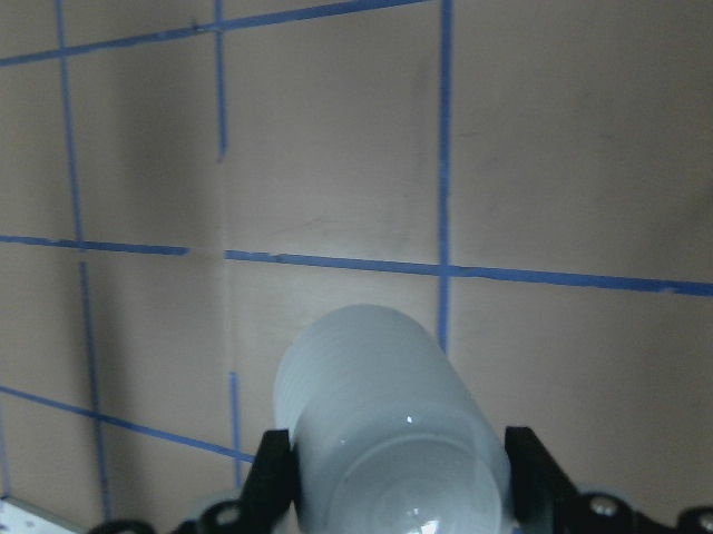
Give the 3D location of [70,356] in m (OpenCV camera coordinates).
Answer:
(-0.402, 0.125, 0.721)

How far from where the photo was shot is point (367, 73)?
478mm

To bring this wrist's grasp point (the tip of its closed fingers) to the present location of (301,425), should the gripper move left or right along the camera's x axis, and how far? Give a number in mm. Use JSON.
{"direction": "left", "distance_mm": 28}

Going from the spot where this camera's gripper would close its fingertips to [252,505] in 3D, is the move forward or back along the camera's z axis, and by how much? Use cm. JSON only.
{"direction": "back", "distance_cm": 4.7}

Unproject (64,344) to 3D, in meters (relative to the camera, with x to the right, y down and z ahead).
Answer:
(-0.413, 0.108, 0.724)

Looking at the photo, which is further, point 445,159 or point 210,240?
point 210,240

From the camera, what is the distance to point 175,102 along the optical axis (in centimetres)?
57.8

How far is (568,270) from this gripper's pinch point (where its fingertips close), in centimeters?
31.7

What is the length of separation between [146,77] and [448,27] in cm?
35.2

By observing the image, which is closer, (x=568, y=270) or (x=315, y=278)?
(x=568, y=270)

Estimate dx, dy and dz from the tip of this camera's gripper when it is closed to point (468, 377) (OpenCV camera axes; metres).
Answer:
(0.089, 0.044, 0.318)

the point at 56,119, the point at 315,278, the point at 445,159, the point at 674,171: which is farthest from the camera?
the point at 56,119

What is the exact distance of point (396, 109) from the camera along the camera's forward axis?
0.472m

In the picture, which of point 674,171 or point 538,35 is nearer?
point 674,171

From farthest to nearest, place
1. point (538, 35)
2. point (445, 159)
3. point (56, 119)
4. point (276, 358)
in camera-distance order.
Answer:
point (56, 119) → point (276, 358) → point (445, 159) → point (538, 35)

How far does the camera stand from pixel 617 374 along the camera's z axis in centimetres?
42.2

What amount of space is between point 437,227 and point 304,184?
14.5 centimetres

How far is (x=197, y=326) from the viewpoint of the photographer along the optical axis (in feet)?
2.006

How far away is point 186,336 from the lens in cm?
62.1

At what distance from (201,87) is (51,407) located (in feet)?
1.727

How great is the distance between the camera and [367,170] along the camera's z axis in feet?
1.614

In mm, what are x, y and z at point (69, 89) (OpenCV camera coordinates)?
(-362, -223, 646)

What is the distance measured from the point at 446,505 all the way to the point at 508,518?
2.0 centimetres

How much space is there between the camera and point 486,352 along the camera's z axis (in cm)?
46.7

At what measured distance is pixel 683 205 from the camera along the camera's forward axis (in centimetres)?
38.7

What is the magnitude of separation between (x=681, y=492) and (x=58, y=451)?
792 millimetres

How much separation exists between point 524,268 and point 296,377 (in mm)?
320
